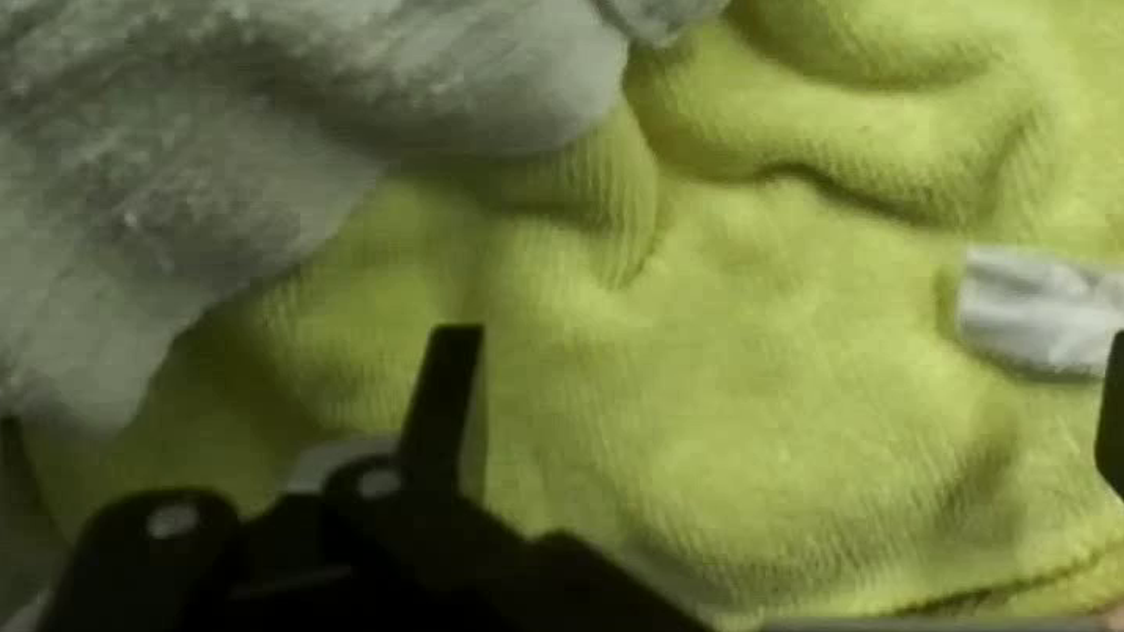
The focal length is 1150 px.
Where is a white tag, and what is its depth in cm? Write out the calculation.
Position in the image: (1057, 305)
Endpoints: (1075, 378), (1093, 266)
Size in pixels = √((1093 - 1075)² + (378 - 266)²) = 113 px
True size ≈ 1.7 cm
Distance = focal length × true size / size in pixels = 1150 × 1.7 / 113 = 17.3 cm
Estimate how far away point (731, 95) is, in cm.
18.0
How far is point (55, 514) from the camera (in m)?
0.208
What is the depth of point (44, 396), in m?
0.163
